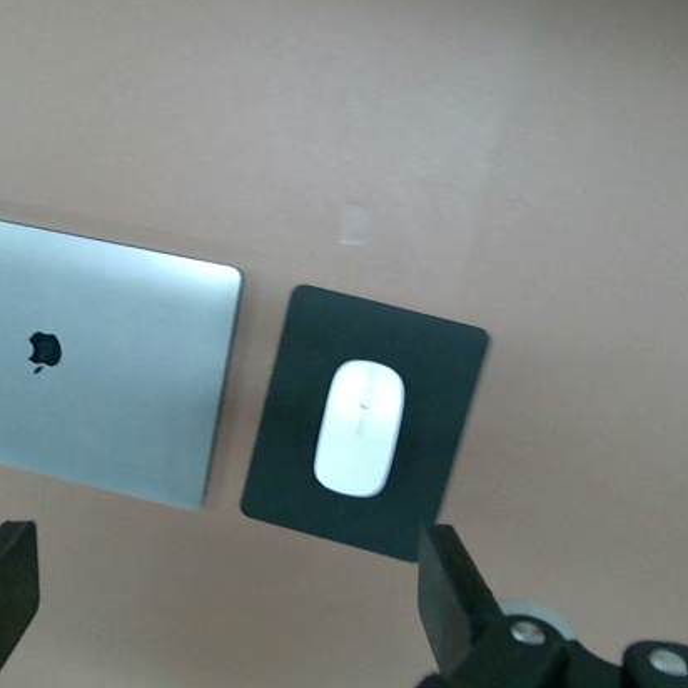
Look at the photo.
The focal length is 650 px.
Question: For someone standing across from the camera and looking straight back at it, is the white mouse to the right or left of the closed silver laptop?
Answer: left

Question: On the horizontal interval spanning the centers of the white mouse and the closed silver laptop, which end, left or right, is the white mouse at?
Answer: right

